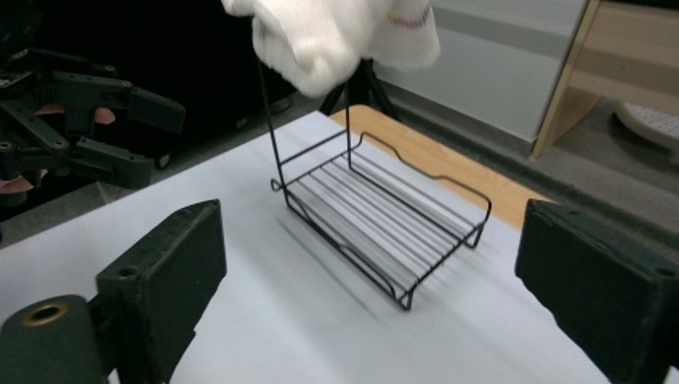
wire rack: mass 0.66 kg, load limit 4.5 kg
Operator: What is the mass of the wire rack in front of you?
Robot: The wire rack has a mass of 0.66 kg.
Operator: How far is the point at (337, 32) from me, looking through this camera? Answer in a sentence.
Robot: Its depth is about 17.8 cm.
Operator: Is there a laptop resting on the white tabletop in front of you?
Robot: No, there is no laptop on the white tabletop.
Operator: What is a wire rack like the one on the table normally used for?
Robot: It is normally used for holding or storing items off the surface beneath it.
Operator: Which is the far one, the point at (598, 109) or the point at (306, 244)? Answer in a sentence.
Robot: It's the point at (598, 109).
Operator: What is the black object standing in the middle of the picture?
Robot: A wire rack
